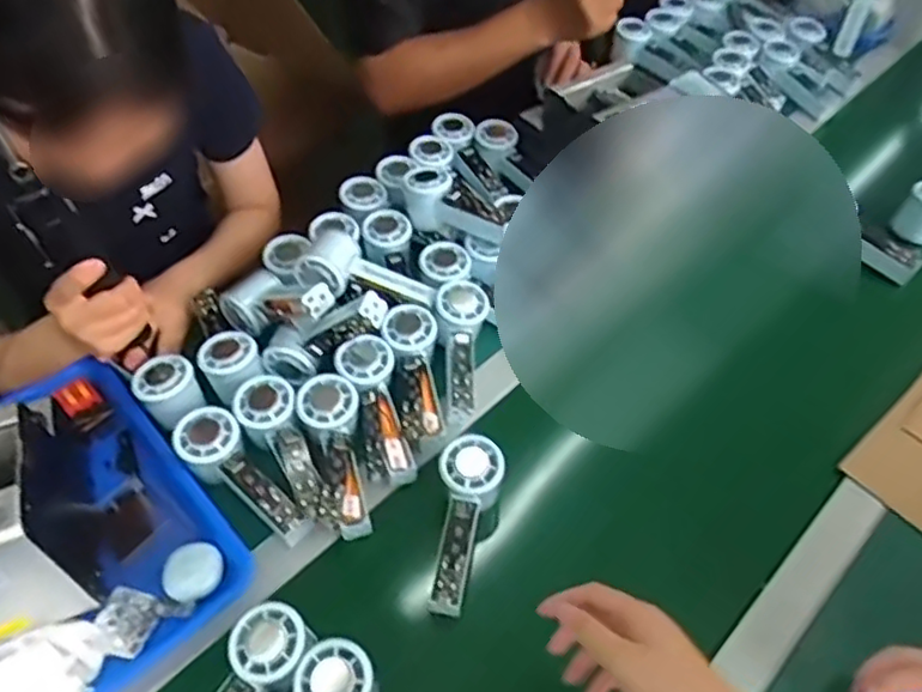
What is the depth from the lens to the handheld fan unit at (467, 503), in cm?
62.5
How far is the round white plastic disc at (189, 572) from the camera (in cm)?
60.7
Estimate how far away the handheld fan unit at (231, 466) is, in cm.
65.0
